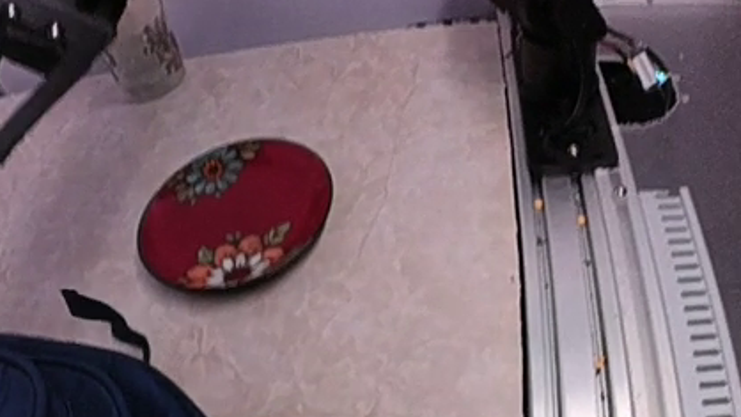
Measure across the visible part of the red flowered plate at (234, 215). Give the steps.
Physical size ≈ 16.0 cm
Edges: (143, 264), (328, 171)
Size in pixels = √((328 - 143)² + (264 - 171)²) = 207 px
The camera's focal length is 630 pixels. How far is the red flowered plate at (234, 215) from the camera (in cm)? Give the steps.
Distance = focal length · physical size / size in pixels = 630 · 16.0 / 207 = 48.7 cm
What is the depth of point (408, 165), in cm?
48.8
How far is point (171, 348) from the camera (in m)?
0.422
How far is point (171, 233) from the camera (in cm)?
48.3
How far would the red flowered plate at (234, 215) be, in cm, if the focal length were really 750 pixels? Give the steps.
Distance = focal length · physical size / size in pixels = 750 · 16.0 / 207 = 58.0 cm
